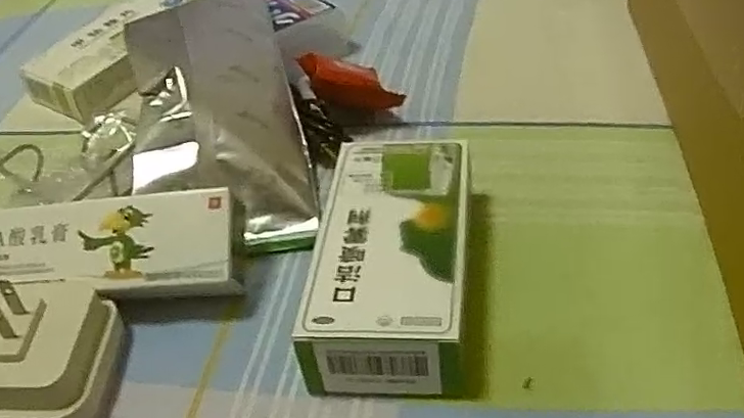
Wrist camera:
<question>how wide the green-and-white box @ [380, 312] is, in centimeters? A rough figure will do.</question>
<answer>approx. 5 cm</answer>
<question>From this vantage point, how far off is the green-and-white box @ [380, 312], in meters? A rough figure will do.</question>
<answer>approx. 0.26 m</answer>
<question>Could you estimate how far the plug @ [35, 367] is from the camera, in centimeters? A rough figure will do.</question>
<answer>approx. 26 cm</answer>
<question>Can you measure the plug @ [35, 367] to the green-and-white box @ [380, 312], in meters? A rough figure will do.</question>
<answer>approx. 0.13 m</answer>
